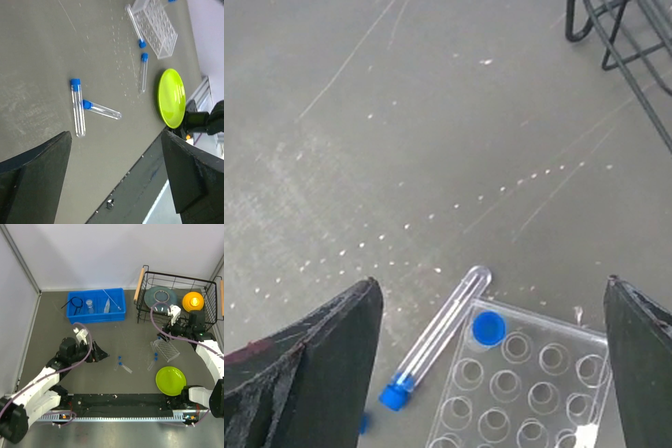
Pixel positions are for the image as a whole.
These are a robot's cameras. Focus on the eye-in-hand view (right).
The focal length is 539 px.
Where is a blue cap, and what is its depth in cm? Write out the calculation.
Pixel: (487, 328)
Edge pixels: (489, 310), (489, 347)
Apparent span = 347 - 310 = 37 px
True span ≈ 1.5 cm
Distance from the camera = focal length * true span / apparent span = 539 * 1.5 / 37 = 21.9 cm
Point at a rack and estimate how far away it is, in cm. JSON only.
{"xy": [520, 445], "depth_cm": 27.4}
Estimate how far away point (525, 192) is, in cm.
30.9
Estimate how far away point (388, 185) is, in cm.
31.1
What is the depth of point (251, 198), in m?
0.310
